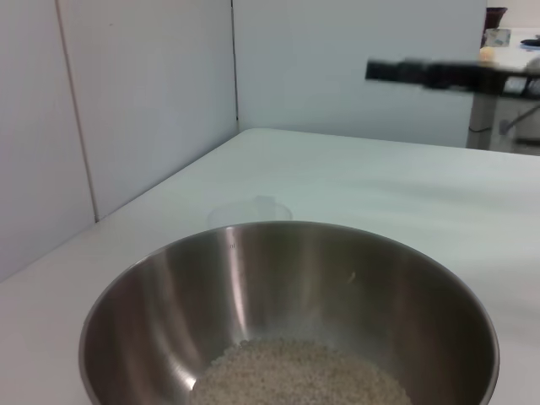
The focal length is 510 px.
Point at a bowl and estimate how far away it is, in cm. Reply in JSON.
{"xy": [287, 270], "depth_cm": 39.6}
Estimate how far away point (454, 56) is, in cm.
79.1
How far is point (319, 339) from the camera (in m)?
0.386
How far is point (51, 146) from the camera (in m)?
0.513
